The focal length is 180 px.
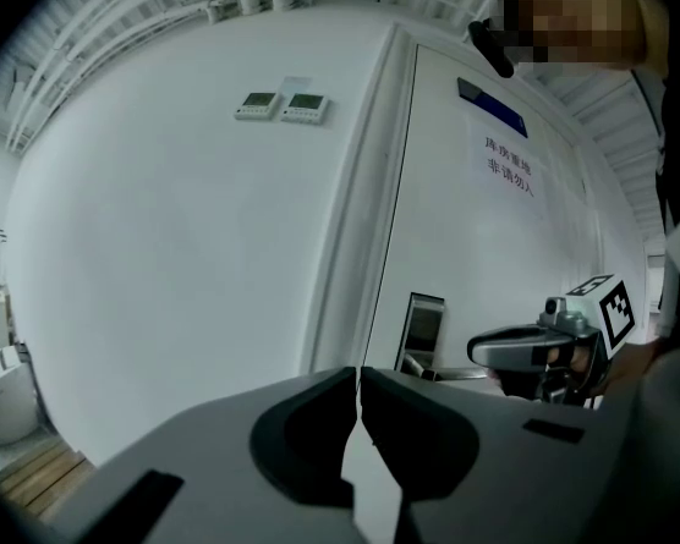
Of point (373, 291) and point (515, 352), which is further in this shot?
point (373, 291)

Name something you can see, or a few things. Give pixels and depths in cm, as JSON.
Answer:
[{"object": "lock plate", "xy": [422, 334], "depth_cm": 30.7}]

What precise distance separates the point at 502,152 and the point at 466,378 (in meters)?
0.58

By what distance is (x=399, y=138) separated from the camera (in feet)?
1.10

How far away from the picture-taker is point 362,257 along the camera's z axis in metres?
0.31

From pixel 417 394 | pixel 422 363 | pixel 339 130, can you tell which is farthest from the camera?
pixel 339 130

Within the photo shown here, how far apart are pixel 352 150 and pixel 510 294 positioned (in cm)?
46.0

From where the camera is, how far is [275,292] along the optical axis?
305 millimetres

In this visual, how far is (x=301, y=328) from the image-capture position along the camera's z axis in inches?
11.66

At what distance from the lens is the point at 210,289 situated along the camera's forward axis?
303 mm

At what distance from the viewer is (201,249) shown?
0.31m

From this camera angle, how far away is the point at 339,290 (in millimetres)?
292

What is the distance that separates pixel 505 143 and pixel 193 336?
35.85 inches

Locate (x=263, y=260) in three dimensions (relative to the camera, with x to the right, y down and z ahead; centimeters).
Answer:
(-13.2, -1.9, 30.9)

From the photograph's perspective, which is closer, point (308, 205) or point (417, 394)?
point (417, 394)

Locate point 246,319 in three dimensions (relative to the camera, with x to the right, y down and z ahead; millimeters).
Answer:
(-164, 82, 301)

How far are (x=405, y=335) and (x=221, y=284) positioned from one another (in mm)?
343

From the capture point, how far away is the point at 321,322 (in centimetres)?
28.5
